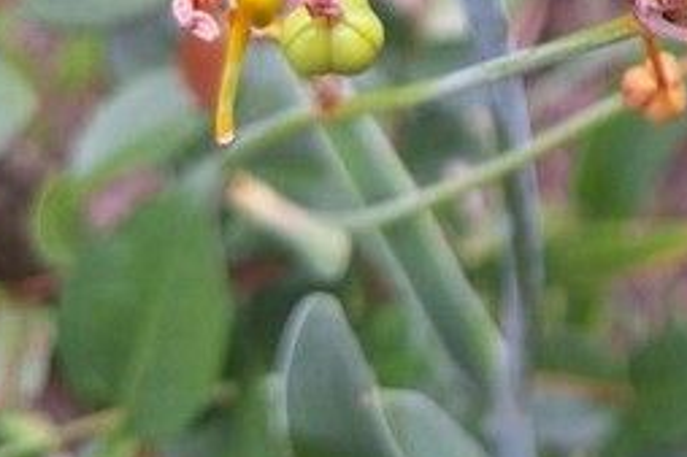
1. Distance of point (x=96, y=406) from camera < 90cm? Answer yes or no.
yes
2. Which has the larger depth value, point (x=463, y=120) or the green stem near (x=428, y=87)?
point (x=463, y=120)
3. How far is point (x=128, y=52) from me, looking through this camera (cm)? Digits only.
48.9
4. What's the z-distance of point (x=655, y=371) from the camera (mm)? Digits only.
490
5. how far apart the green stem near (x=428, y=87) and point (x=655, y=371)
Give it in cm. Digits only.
15.6
